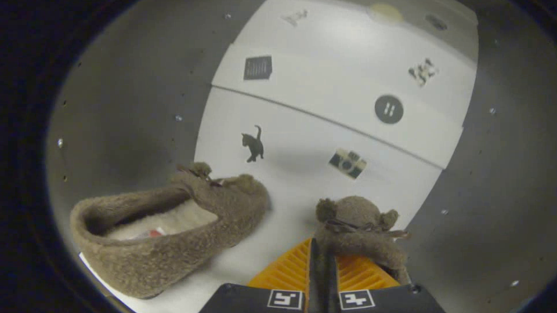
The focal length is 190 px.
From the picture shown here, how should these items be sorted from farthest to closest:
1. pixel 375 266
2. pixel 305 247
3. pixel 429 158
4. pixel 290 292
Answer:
pixel 429 158
pixel 305 247
pixel 375 266
pixel 290 292

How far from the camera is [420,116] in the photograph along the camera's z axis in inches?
6.59

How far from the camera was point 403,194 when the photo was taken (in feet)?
0.632

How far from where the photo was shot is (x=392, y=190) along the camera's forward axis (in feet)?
0.646

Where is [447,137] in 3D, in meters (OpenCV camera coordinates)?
(0.202, -0.031, 0.157)

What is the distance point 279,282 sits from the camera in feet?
0.255

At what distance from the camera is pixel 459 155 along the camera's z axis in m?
0.144

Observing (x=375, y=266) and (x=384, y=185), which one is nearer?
(x=375, y=266)

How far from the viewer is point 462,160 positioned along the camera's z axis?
13.8 centimetres

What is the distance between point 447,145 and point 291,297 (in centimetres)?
24.2

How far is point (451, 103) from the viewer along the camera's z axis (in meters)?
0.147

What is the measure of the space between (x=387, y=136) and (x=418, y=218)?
13.6 centimetres

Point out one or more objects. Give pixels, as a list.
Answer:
- shoe cabinet (343, 83)
- fuzzy brown slipper (360, 228)

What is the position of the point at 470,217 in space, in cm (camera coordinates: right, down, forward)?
(18.7, 6.9, 10.0)

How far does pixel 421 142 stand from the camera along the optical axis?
0.564 ft

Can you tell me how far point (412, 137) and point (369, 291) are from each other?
0.640 feet

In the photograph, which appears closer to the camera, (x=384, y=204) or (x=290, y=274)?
(x=290, y=274)

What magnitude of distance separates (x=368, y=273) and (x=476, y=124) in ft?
0.738
